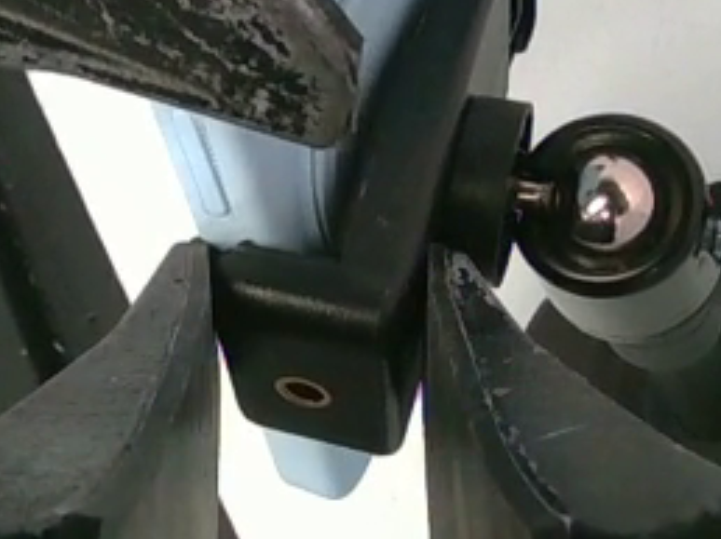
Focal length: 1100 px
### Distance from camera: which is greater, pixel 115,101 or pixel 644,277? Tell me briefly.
Pixel 115,101, by depth.

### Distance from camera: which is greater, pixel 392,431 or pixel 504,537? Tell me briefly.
Pixel 392,431, by depth.

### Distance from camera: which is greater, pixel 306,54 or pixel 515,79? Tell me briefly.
Pixel 515,79, by depth.

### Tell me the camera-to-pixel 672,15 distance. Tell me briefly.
It's about 34.2 centimeters away.

